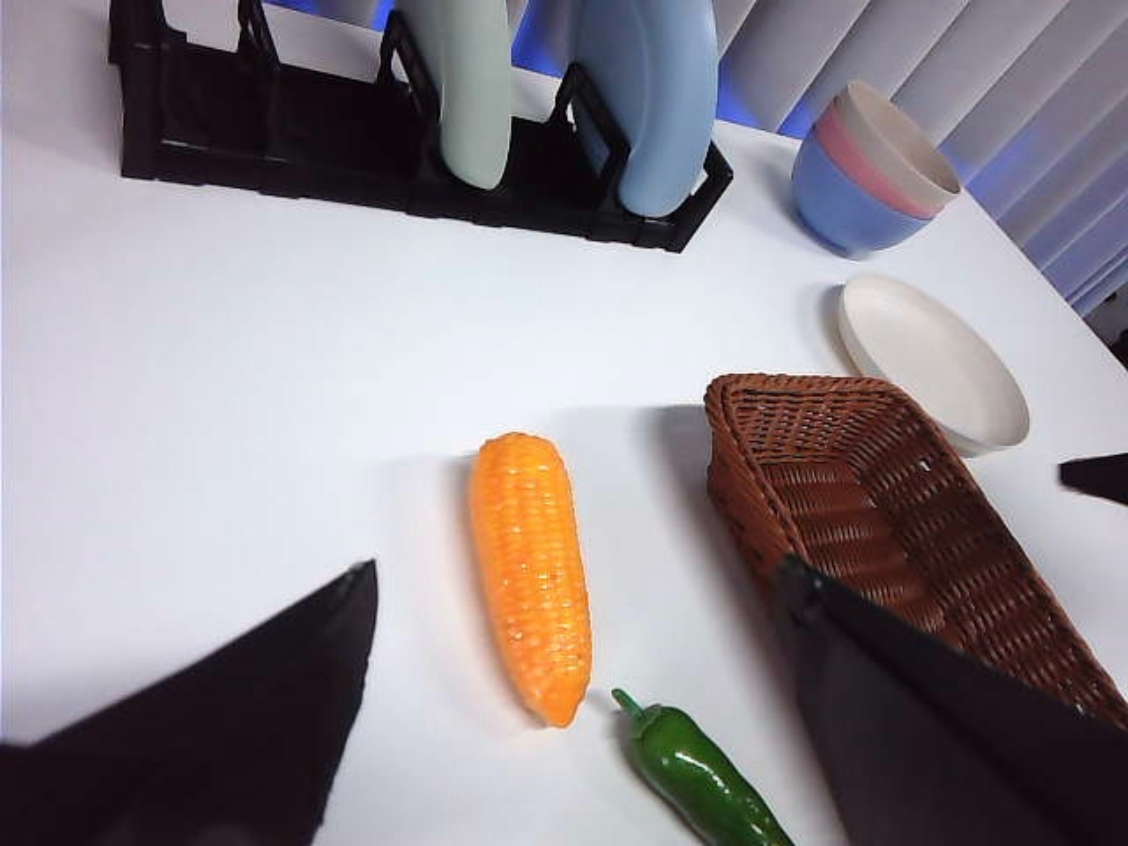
Input: Which side border of the image, left or right, has more space between it and the basket @ (832, 471)?
A) right
B) left
Output: B) left
Input: Pushed sideways the long way to the frame's border, which border does the basket @ (832, 471) hit, right or left?
A) right
B) left
Output: B) left
